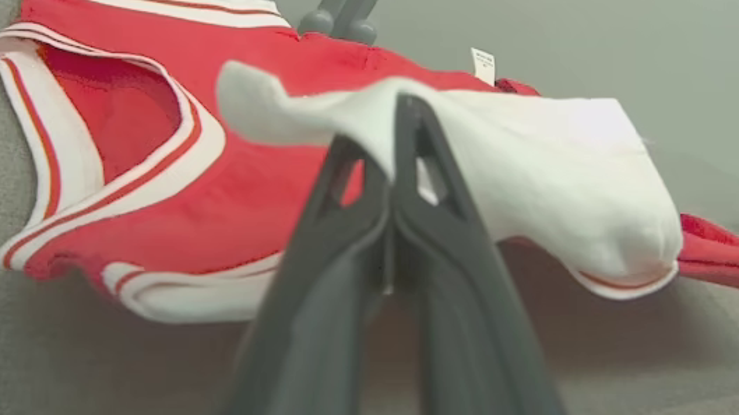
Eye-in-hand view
Operator: How far from the camera would you say the spot at pixel (715, 44) is? Use cm.
Robot: approximately 101.1 centimeters
Operator: When you look at this photo, can you tell me which of the two, the spot at pixel (34, 115) or the spot at pixel (77, 303), is positioned farther away from the camera that took it?
Robot: the spot at pixel (34, 115)
Operator: What's the depth of the spot at pixel (620, 312) in this frame? Use cm.
Robot: approximately 39.4 centimeters
Operator: Estimate the distance from the camera to the spot at pixel (192, 186). Use cm.
Robot: approximately 26.3 centimeters
Operator: Now find how far the spot at pixel (108, 57) is from the spot at pixel (77, 303). Use cm.
Robot: approximately 12.7 centimeters
Operator: what depth is the spot at pixel (108, 57) at
Use cm.
Robot: approximately 31.0 centimeters
